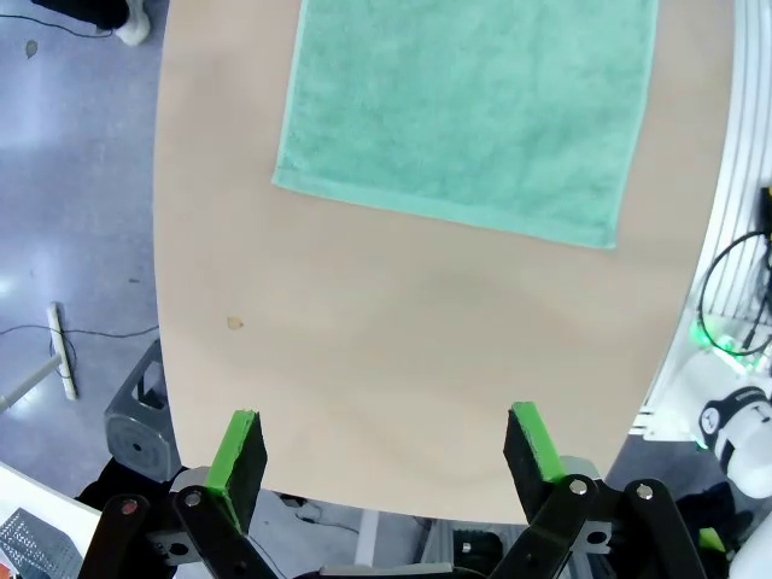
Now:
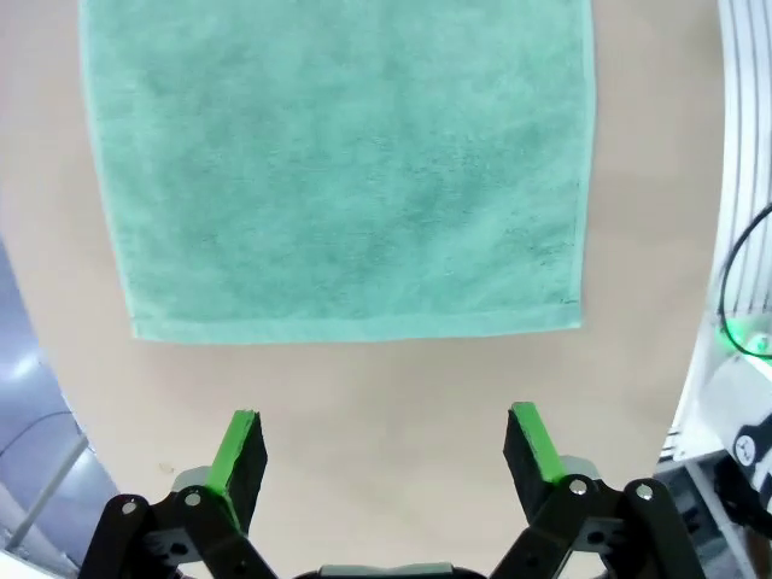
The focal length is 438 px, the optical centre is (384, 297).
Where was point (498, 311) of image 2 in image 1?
[562, 224]
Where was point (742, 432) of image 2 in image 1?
[708, 405]
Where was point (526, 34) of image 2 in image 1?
[614, 54]
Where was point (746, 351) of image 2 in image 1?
[716, 345]
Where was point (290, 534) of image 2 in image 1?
[327, 413]
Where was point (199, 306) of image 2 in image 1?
[345, 168]
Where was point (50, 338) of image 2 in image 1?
[169, 174]
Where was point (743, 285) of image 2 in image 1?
[719, 293]
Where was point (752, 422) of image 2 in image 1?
[717, 398]
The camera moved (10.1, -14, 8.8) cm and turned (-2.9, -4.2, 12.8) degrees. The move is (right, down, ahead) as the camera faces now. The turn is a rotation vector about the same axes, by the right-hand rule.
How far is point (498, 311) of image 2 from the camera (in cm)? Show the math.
In image 1: (562, 224)
Lens distortion: too large to triangulate
Depth by eye ≈ 29.2 cm
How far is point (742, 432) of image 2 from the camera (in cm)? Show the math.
In image 1: (708, 405)
Lens distortion: too large to triangulate
Depth by eye ≈ 37.4 cm
